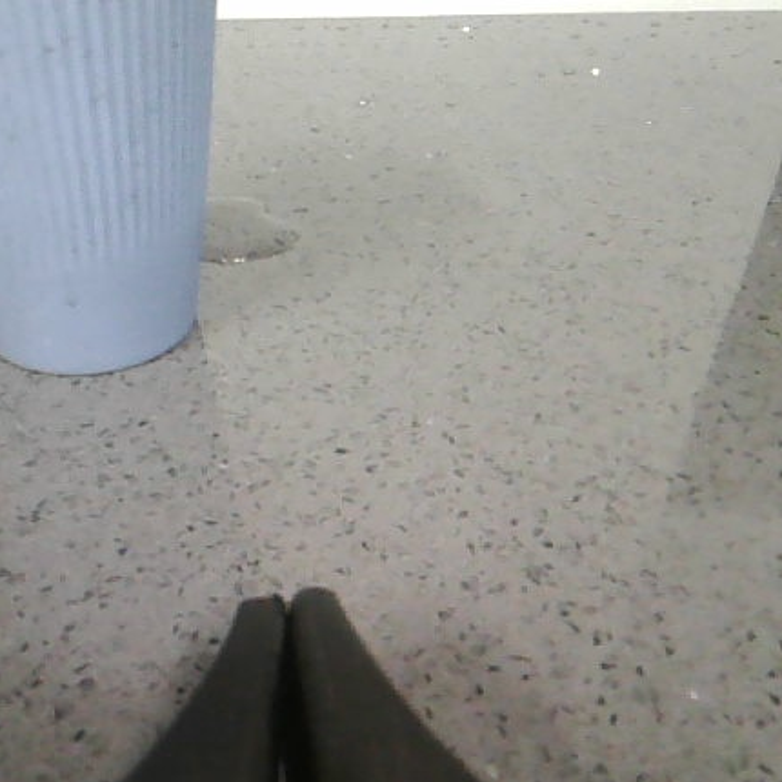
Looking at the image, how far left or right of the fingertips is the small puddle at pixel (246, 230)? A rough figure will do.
Left: 14mm.
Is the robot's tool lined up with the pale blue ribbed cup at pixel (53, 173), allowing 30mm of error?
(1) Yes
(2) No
(2)
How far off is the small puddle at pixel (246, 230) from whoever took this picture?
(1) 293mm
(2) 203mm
(1)
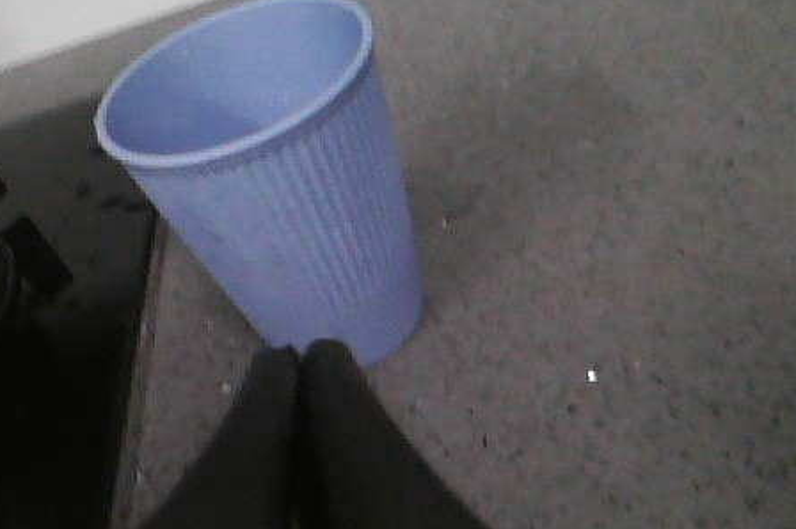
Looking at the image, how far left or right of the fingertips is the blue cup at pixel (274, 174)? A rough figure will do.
Left: 7mm.
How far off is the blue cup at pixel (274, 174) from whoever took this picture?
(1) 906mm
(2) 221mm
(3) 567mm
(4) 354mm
(2)
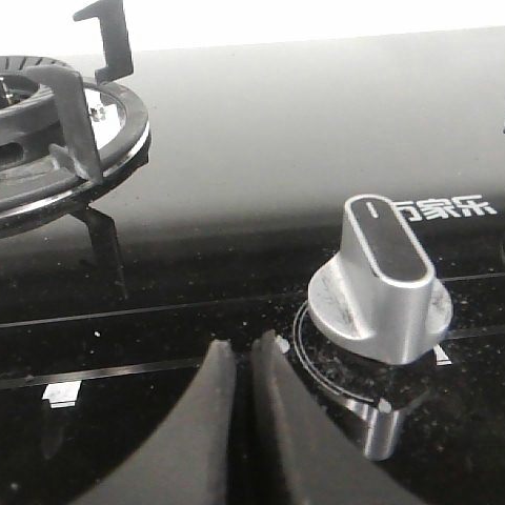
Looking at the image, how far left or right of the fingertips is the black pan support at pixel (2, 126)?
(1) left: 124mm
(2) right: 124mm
(1)
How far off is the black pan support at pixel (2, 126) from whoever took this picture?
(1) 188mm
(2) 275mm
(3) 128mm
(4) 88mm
(2)
